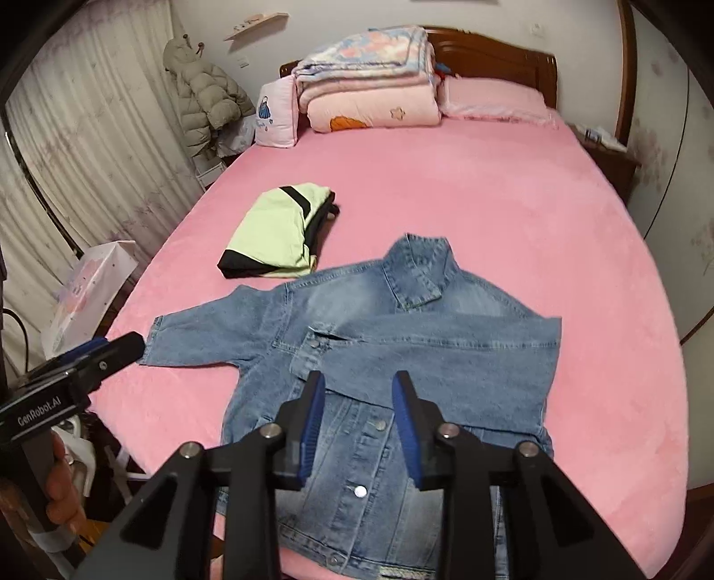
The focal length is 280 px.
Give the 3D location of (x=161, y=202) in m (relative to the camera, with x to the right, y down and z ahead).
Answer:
(-1.416, -0.763, 1.497)

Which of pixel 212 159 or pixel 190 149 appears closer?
pixel 190 149

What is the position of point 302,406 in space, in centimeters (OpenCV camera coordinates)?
(-2.0, 3.6, 9.4)

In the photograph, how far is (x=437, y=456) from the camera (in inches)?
2.77

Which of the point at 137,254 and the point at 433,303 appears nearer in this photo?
the point at 433,303

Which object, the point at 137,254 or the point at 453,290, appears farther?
the point at 137,254

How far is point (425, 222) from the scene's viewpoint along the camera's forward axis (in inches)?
24.74

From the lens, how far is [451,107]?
3.358 feet

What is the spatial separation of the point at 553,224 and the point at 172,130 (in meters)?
2.314

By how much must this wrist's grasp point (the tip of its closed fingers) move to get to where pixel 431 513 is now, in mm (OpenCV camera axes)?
(98, 241, 153)

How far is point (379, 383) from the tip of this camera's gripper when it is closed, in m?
0.304

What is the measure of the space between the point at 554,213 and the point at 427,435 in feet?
2.512

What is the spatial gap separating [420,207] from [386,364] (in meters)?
0.440

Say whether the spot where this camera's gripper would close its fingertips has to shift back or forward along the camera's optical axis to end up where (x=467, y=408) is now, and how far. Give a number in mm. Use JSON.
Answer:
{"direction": "forward", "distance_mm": 239}

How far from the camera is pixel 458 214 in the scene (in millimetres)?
624

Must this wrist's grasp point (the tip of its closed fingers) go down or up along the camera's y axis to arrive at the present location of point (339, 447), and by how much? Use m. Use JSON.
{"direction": "down", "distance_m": 0.171}

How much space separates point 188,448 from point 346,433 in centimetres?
34.9

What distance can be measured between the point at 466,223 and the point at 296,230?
0.407 meters

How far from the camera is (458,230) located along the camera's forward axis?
59.2cm

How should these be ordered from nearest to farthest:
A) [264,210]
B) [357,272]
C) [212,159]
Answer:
[357,272] < [264,210] < [212,159]

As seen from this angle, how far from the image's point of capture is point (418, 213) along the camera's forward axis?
0.652 m

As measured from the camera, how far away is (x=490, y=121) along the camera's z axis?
0.982m

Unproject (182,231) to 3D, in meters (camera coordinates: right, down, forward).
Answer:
(-0.711, -0.311, 0.917)

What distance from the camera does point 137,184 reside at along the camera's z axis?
4.146 feet

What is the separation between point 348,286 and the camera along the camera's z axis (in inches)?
21.82

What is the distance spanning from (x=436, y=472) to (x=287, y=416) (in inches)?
2.11

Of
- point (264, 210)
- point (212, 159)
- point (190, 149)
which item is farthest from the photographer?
point (212, 159)
